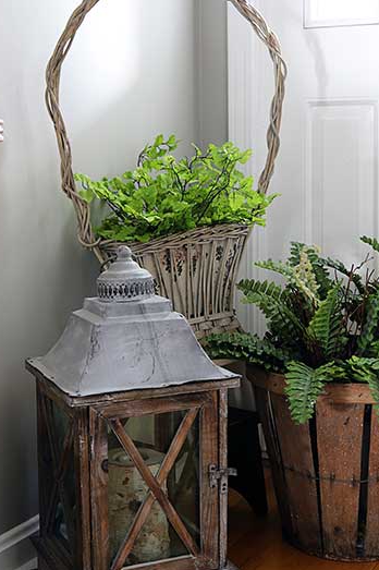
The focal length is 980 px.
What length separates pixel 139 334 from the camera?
1352 millimetres

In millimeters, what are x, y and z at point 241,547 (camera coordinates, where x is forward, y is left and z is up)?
(1742, -91, -464)

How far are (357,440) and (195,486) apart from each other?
0.34 meters

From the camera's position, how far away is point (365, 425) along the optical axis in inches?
62.7

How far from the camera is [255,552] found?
1720 mm

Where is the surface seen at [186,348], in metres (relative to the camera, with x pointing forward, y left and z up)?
(1.37, 0.00, -0.09)

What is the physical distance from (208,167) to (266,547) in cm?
68

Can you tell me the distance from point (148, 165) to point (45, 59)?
251 millimetres

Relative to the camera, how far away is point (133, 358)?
1.33 m

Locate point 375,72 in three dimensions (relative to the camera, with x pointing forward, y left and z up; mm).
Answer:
(2001, -381, 436)

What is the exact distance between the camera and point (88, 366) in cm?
132

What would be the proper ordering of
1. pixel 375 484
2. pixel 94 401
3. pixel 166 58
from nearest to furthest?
pixel 94 401 < pixel 375 484 < pixel 166 58

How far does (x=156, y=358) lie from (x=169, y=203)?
372 millimetres

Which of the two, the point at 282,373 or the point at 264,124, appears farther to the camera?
the point at 264,124

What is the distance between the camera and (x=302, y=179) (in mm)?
2097

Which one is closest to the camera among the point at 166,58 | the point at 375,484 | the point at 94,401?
the point at 94,401

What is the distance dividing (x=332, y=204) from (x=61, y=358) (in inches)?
34.5

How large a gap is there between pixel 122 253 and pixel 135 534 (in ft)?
1.30

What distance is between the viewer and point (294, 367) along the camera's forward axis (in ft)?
5.09

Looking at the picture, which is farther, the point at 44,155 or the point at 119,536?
the point at 44,155

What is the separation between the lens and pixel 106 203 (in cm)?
178

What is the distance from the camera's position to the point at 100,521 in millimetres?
1313

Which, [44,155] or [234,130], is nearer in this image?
[44,155]
